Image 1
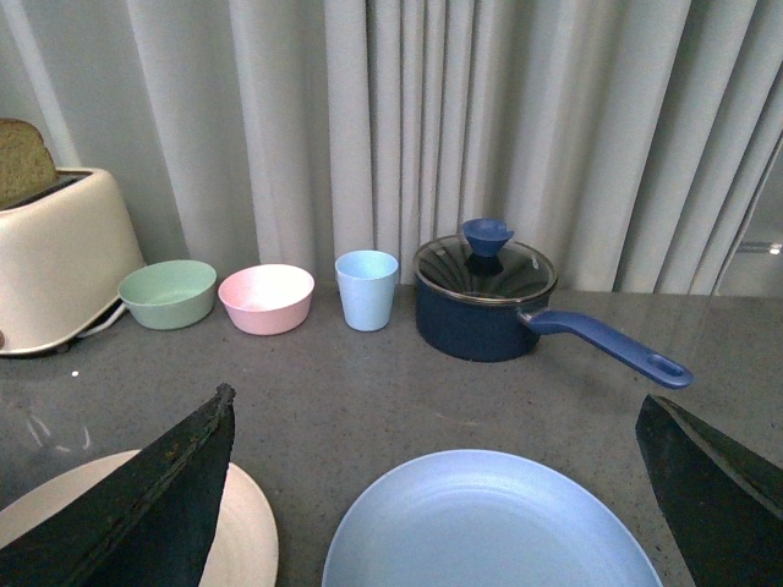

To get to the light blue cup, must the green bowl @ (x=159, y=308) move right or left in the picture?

Right

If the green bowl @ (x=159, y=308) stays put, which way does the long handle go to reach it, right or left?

Left

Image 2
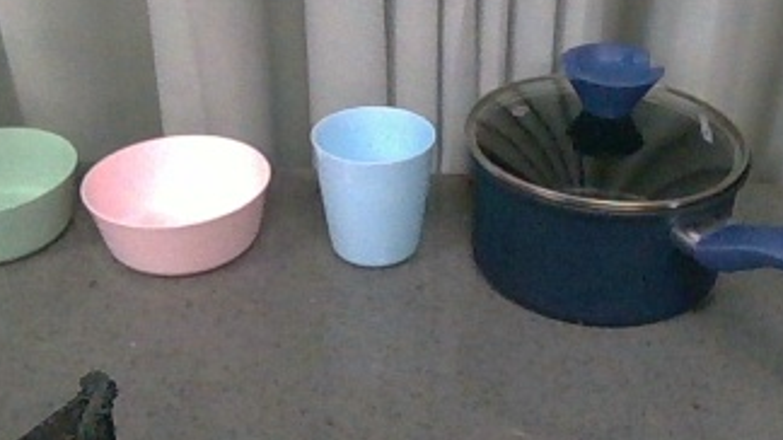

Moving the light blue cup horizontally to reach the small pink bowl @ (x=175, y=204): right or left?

Left

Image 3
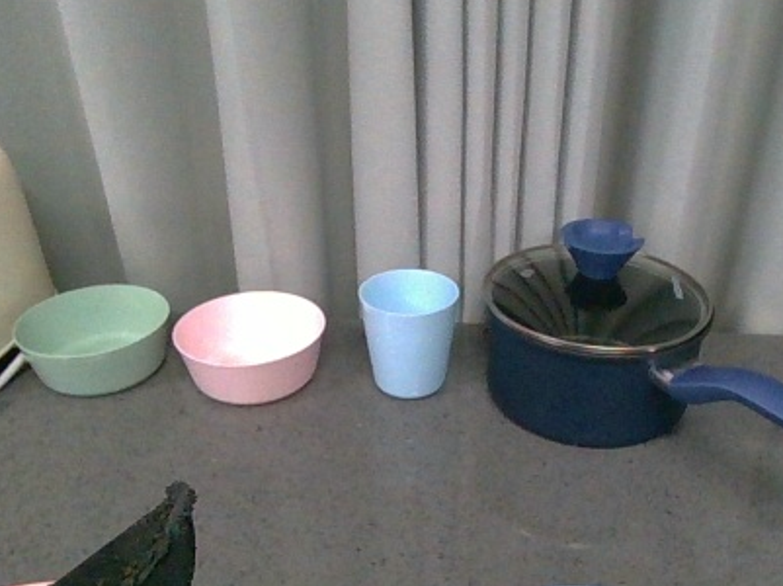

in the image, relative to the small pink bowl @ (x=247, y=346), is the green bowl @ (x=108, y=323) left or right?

Left

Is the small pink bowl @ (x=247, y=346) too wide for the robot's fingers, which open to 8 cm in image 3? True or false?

True

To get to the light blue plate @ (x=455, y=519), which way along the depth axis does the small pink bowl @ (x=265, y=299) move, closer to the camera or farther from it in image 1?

Closer

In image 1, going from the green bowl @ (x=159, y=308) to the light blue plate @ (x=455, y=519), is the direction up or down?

Down

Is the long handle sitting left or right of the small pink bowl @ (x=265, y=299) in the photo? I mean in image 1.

Right

